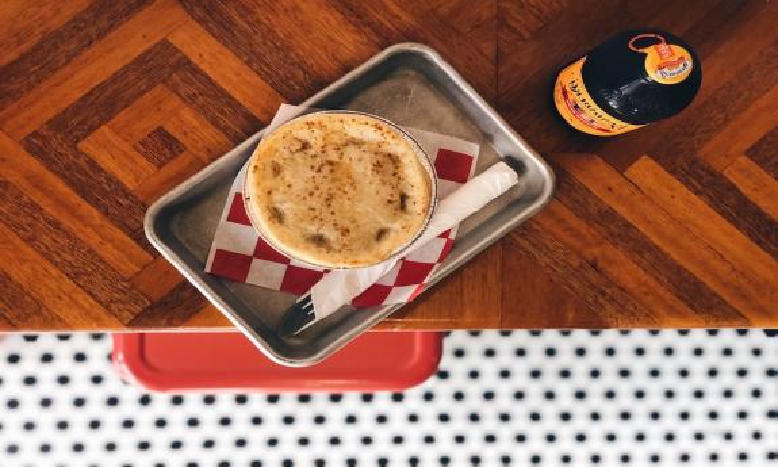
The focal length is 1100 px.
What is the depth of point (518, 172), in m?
0.802
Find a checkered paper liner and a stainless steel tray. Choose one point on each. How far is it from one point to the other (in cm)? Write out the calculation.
Checkered paper liner: at (301, 276), depth ≈ 78.6 cm
Stainless steel tray: at (397, 100), depth ≈ 80.1 cm
Difference across the image ≈ 14.5 cm
Depth difference = 80.1 - 78.6 = 1.5 cm
Straight-line distance = √(difference across the image² + depth difference²) = √(14.5² + 1.5²) = 14.6 cm
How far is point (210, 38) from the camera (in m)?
0.793
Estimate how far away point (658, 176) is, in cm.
81.2
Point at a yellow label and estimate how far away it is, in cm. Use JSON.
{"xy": [583, 106], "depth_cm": 75.9}
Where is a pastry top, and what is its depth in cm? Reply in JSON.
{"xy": [338, 190], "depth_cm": 73.1}
